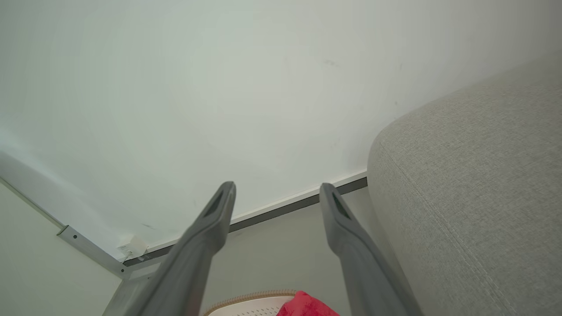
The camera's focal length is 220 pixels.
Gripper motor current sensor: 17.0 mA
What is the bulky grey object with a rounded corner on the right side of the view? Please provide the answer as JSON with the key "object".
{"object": "piece of upholstered furniture"}

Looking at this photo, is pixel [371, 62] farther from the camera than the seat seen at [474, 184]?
yes

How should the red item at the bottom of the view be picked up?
It should be pinched gently by a raised part and lifted slowly, so that it does not catch on anything nearby.

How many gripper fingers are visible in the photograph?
Two gripper fingers are visible.

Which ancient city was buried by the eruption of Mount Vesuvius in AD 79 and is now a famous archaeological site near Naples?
The city was Pompeii.

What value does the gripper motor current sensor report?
17.0 mA

